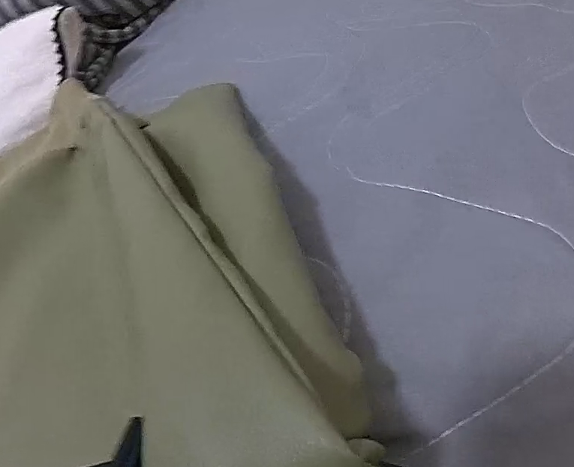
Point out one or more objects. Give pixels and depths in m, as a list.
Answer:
- garment (63, 335): 0.154 m

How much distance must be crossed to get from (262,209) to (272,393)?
77 millimetres

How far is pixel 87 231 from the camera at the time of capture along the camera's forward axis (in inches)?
7.30

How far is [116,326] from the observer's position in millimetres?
149

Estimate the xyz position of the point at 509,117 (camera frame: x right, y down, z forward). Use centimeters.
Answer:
(8.9, -4.9, 16.7)

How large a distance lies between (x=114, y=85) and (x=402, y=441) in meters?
0.365

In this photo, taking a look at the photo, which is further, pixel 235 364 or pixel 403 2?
pixel 403 2

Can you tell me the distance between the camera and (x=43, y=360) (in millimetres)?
150

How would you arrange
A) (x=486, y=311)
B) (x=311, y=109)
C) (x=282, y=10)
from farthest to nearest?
1. (x=282, y=10)
2. (x=311, y=109)
3. (x=486, y=311)

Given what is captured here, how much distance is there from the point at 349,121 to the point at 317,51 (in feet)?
0.254

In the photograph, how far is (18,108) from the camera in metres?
0.342

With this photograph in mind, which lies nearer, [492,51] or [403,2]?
[492,51]

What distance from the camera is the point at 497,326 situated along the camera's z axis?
0.120 metres

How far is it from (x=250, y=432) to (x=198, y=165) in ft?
0.396

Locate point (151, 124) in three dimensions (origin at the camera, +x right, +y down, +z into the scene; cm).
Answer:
(-6.9, -5.8, 23.0)

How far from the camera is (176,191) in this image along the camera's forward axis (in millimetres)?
163

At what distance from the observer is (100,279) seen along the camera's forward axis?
0.165 metres

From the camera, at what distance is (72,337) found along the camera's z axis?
153 mm
